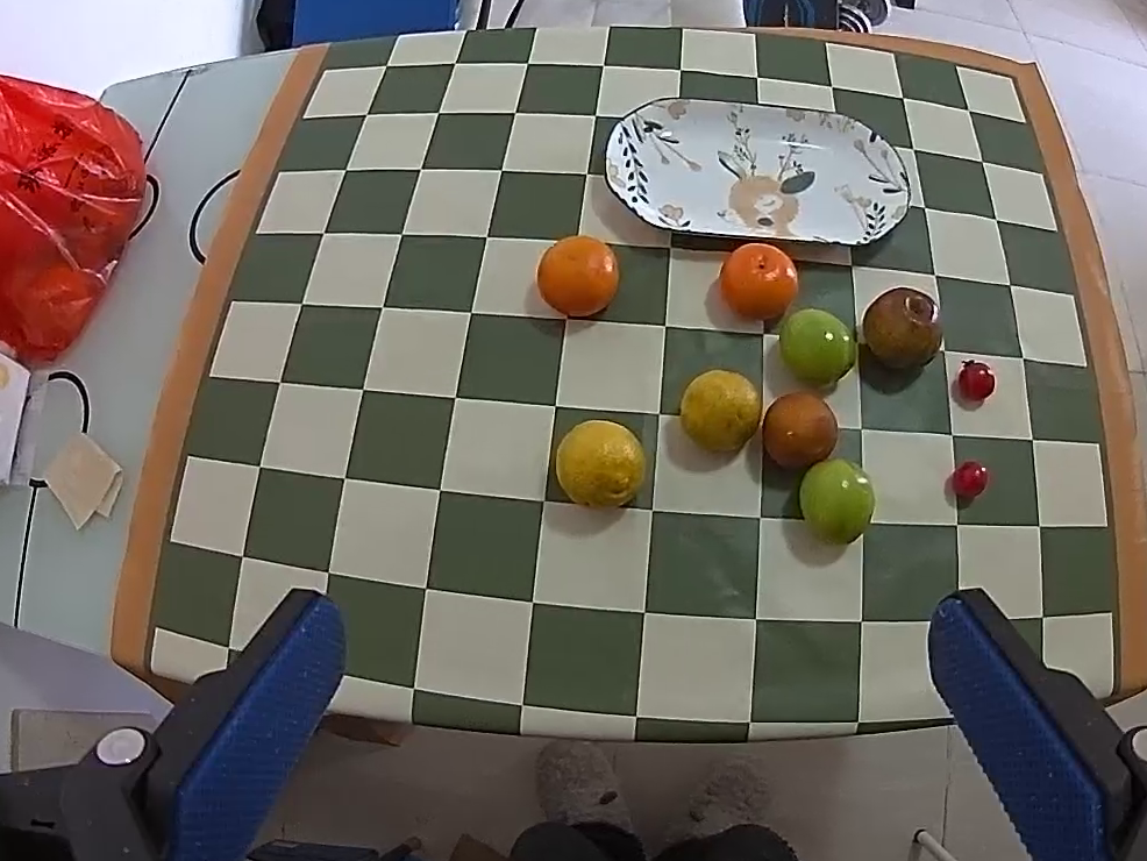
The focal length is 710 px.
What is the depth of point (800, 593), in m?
0.49
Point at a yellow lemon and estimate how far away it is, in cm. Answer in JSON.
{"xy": [599, 459], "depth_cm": 47.5}
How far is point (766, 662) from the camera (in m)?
0.47
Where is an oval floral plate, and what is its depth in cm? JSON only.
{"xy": [696, 164], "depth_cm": 62.6}
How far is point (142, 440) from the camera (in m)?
0.53
